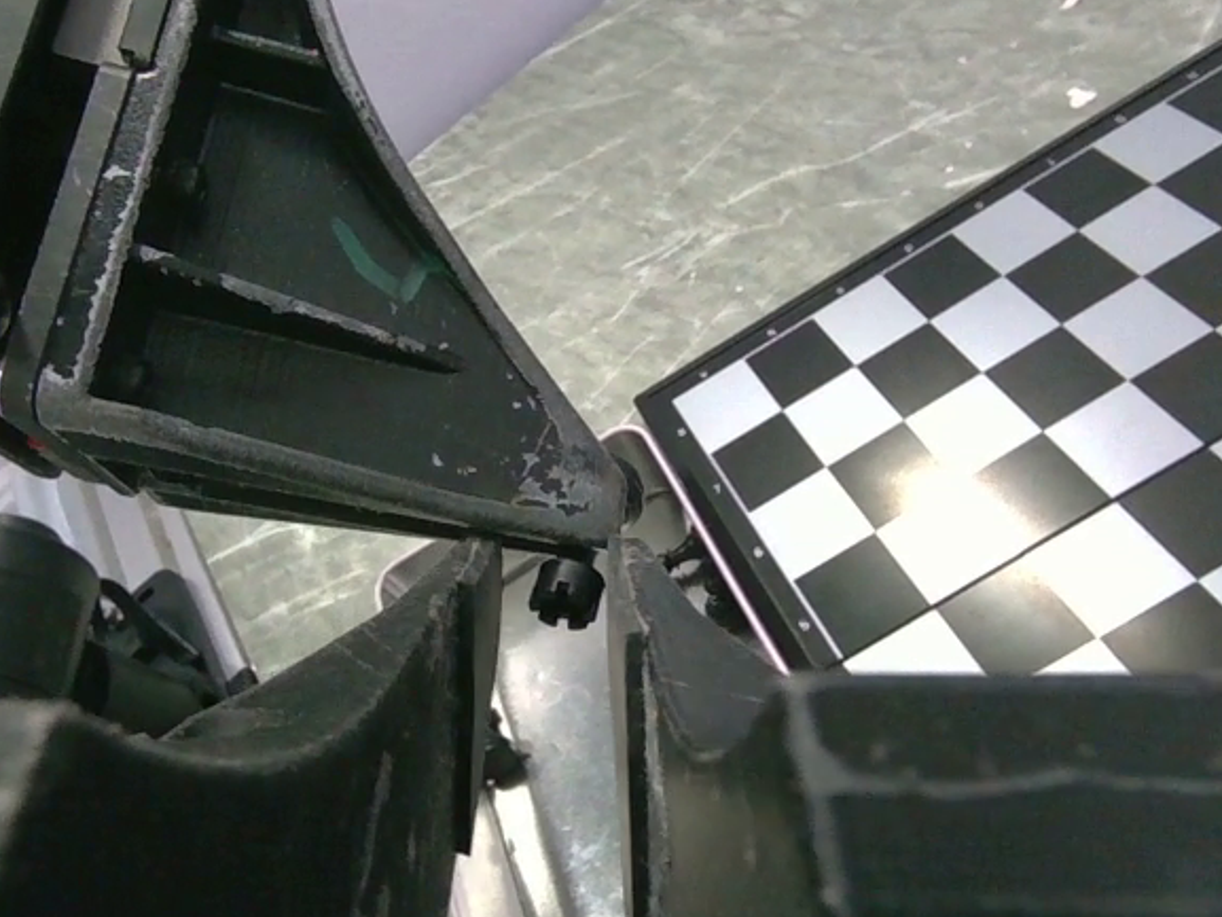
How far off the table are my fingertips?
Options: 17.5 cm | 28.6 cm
17.5 cm
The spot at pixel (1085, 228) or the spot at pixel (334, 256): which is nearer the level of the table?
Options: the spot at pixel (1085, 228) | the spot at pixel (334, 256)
the spot at pixel (1085, 228)
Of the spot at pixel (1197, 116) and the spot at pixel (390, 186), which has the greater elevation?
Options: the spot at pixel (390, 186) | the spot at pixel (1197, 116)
the spot at pixel (390, 186)
